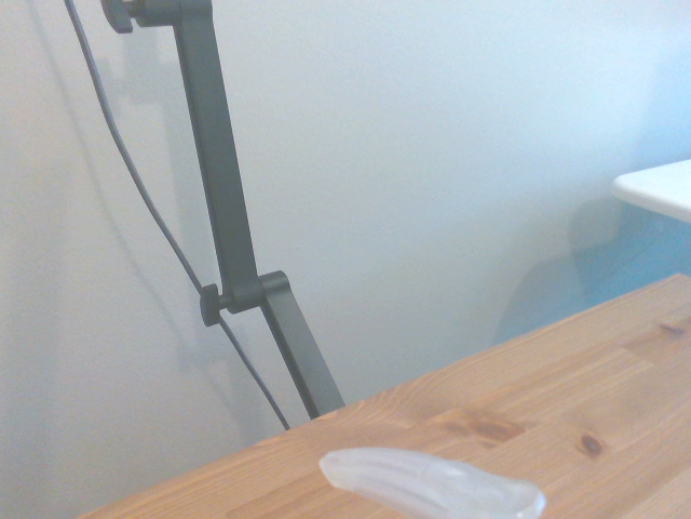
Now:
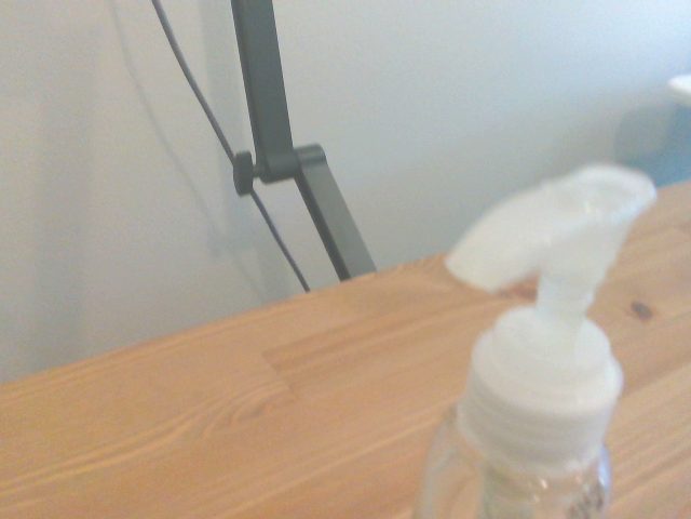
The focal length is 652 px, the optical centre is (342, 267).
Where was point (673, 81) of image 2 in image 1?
[618, 180]
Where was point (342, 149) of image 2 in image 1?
[308, 259]
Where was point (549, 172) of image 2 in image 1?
[507, 266]
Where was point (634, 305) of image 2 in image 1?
[584, 439]
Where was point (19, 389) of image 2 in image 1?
out of view
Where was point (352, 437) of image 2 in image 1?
out of view
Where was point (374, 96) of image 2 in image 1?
[337, 210]
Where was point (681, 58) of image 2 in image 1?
[627, 156]
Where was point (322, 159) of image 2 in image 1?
[285, 286]
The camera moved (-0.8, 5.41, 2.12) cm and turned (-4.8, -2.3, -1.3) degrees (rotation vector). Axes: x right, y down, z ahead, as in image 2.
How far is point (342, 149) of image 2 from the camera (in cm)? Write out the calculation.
Same point in image 1: (308, 259)
Lens distortion: small
Without the rotation = (308, 259) rotated by (4.8, 2.3, 1.3) degrees = (335, 204)
Disparity in y = 204 - 149 = 55 px
Pixels from centre = 204 - 267 = -63 px
Depth = (focal length · move down - pixels from centre · move ahead) / disparity = (652 · 5.41 - (-63) · 2.12) / 55 = (3527.32 - (-133.56)) / 55 = 3660.88 / 55 = 66.6 cm
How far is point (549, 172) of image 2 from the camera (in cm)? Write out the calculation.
Same point in image 1: (507, 266)
Lens distortion: small
Without the rotation = (507, 266) rotated by (4.8, 2.3, 1.3) degrees = (536, 215)
Disparity in y = 215 - 172 = 43 px
Pixels from centre = 215 - 267 = -52 px
Depth = (focal length · move down - pixels from centre · move ahead) / disparity = (652 · 5.41 - (-52) · 2.12) / 43 = (3527.32 - (-110.24)) / 43 = 3637.56 / 43 = 84.6 cm
